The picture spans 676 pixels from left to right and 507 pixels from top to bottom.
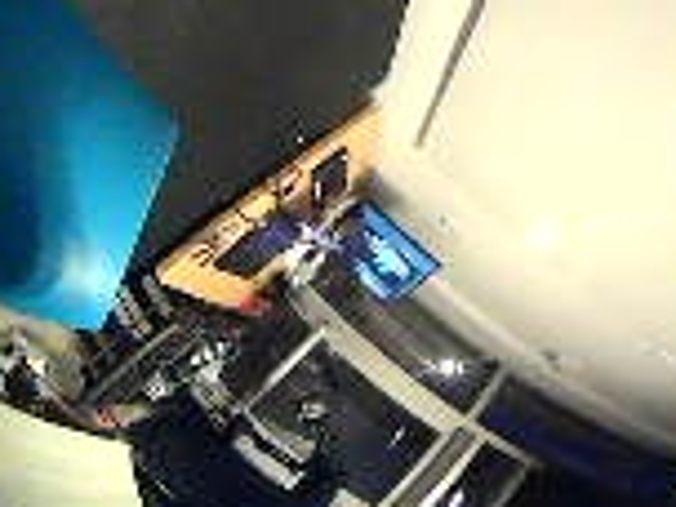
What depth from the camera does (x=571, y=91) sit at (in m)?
0.504

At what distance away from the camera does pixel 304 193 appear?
106.7cm

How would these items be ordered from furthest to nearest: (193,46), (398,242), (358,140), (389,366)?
(389,366) > (398,242) > (358,140) > (193,46)

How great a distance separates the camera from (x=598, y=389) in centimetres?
164.0

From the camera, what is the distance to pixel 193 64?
1.285 ft

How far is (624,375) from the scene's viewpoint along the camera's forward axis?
130.7 cm

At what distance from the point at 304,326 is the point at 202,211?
2330 millimetres

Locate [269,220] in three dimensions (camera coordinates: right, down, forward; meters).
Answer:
(-0.199, -0.087, 1.018)

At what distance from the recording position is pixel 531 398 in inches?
100.09

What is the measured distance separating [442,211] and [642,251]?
713mm

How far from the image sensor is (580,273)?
0.945m

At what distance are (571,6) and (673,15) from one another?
185mm

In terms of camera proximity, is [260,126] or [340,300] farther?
[340,300]

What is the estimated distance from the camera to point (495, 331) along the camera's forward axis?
5.960 ft

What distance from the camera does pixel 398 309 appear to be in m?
2.697

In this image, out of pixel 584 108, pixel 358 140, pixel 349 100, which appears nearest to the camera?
pixel 584 108

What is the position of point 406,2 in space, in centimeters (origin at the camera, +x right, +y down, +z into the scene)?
(12.7, -53.2, 58.3)

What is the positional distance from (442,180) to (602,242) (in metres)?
0.543

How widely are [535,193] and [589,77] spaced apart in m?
0.402

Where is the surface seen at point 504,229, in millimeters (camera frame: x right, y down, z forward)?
(536, -51, 1048)

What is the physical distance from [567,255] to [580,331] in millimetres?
531

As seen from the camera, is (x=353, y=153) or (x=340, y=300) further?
(x=340, y=300)
